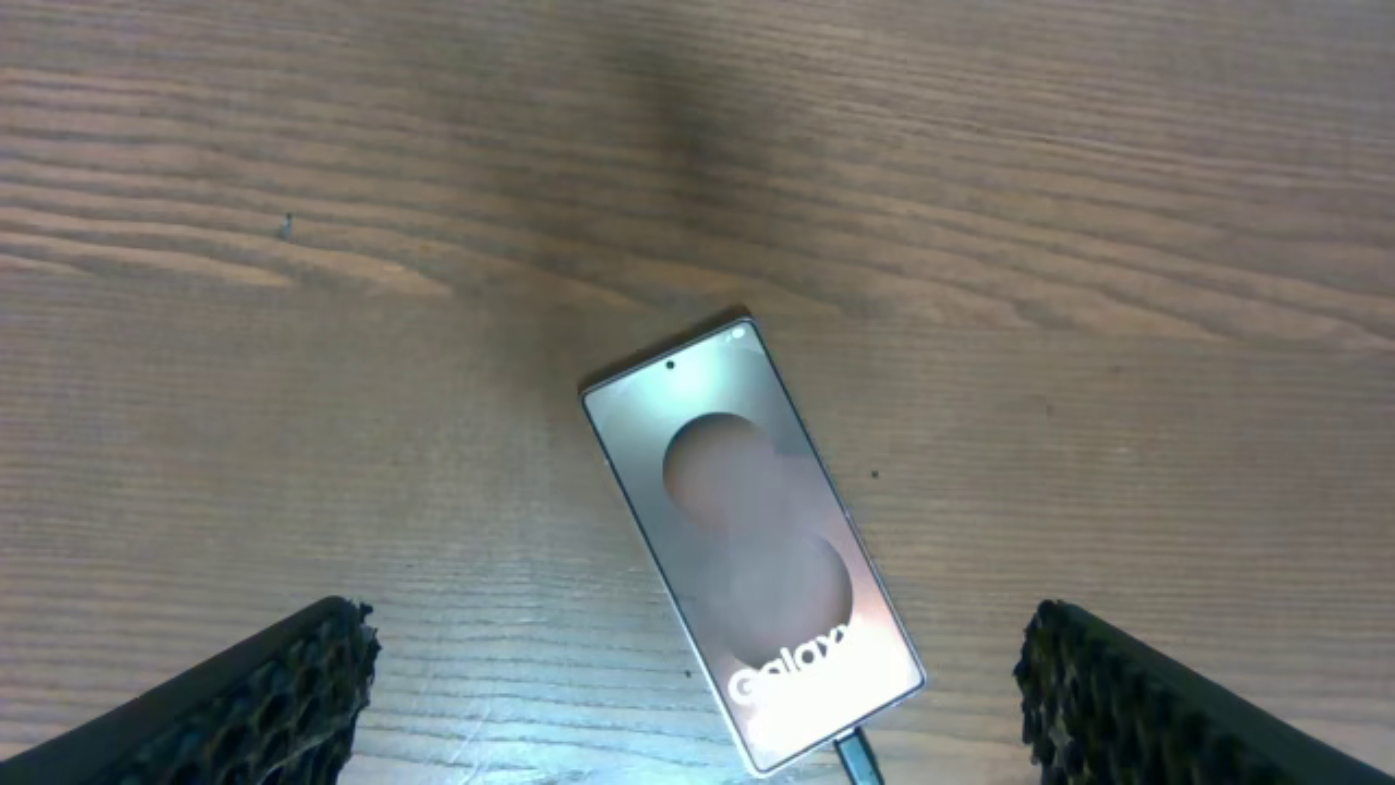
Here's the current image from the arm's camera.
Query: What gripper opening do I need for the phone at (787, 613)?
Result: Roughly 7.4 cm.
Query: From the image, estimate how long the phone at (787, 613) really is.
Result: around 16.3 cm
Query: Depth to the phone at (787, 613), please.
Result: Roughly 27.2 cm.
